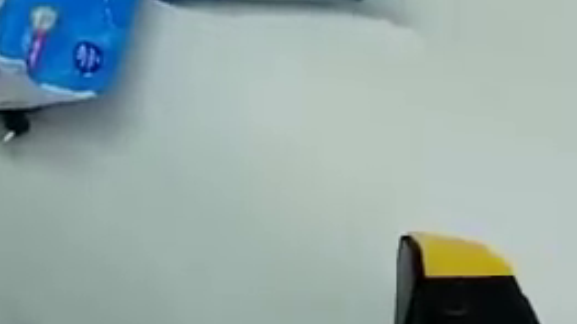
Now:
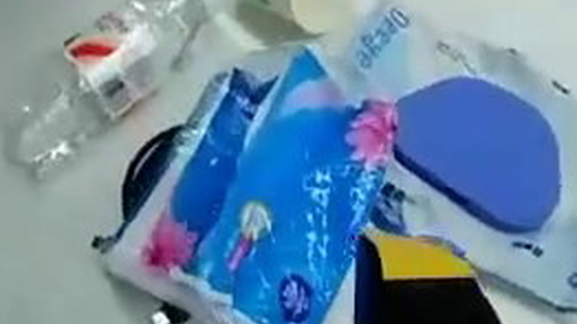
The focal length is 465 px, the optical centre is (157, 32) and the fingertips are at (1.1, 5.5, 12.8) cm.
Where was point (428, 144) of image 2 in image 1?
out of view
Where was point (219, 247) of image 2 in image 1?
[16, 43]
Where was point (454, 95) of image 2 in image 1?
out of view
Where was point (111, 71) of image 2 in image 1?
out of view
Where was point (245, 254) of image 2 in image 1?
[42, 45]
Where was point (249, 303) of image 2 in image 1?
[51, 74]
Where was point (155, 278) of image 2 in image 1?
out of view
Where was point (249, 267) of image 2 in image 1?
[47, 52]
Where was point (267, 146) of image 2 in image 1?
out of view
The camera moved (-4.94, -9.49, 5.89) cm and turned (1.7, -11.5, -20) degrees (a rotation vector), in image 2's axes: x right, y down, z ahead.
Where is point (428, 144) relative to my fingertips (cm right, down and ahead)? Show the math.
Match in image 1: out of view, so can't triangulate
Depth: about 20.6 cm
Right of the camera: about 14.0 cm
Down from the camera: about 5.8 cm
Offset = (right, down, depth) - fingertips = (14.0, 5.8, 20.6) - (1.1, 5.5, 12.8) = (12.9, 0.3, 7.8) cm
Between the fingers? no
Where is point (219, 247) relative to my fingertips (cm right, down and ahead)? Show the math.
Match in image 1: (16, 43)
Lens distortion: too large to triangulate
Depth: about 17.2 cm
Right of the camera: about 2.5 cm
Down from the camera: about 8.7 cm
Offset = (right, down, depth) - fingertips = (2.5, 8.7, 17.2) - (1.1, 5.5, 12.8) = (1.4, 3.2, 4.4) cm
Between the fingers? no
